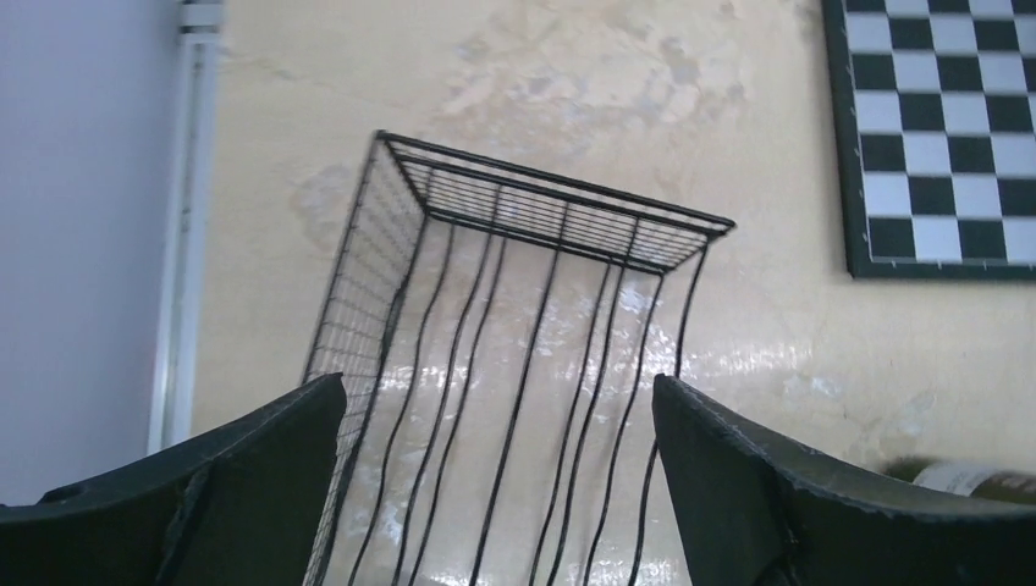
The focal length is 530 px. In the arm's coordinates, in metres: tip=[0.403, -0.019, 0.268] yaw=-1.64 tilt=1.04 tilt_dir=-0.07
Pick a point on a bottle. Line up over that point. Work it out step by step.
Bottle: at (965, 479)
Where the gripper would land: (514, 396)
Offset right in the image: about 0.317 m
Offset up in the image: about -0.058 m
Image right, in the arm's axes = (cos(yaw), sin(yaw)) = (cos(-1.64), sin(-1.64)) = (-0.069, -0.998)
Image up, in the arm's axes = (-sin(yaw), cos(yaw)) = (0.998, -0.069)
Move = offset right * image right + offset up * image up = 0.317 * (-0.069, -0.998) + (-0.058) * (0.998, -0.069) = (-0.080, -0.312) m
Target = tip + move = (0.403, -0.019) + (-0.080, -0.312) = (0.323, -0.331) m
Length of the move = sqrt((-0.080)^2 + (-0.312)^2) = 0.322 m
Lined up before the move (within 0.02 m)? 0.322 >= 0.02, so no
